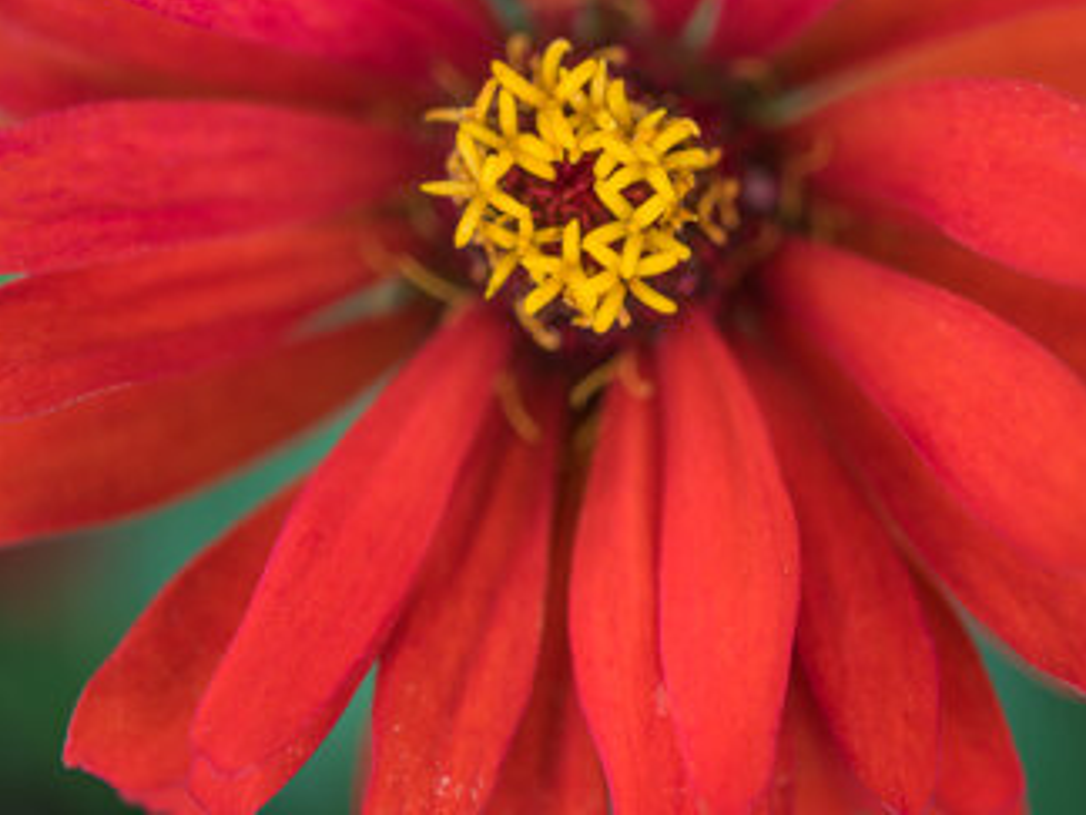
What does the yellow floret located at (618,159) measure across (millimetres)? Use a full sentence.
A grasp on the yellow floret located at (618,159) requires a jaw opening of about 13 millimetres.

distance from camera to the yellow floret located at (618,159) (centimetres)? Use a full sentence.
The yellow floret located at (618,159) has a depth from the camera of 14 centimetres.

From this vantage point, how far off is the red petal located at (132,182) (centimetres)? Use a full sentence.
The red petal located at (132,182) lies at roughly 14 centimetres from the camera.

